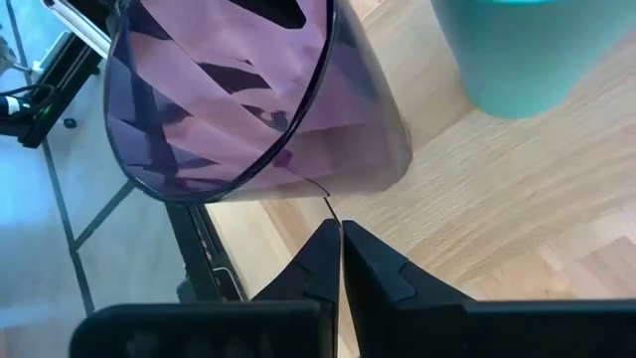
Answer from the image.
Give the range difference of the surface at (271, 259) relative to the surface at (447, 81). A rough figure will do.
4 inches

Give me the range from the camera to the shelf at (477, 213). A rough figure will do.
8 inches

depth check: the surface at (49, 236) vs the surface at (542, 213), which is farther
The surface at (49, 236)

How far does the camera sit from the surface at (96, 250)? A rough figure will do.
82 inches

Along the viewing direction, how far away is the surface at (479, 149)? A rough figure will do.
8 inches

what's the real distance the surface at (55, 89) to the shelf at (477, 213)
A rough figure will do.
26 inches

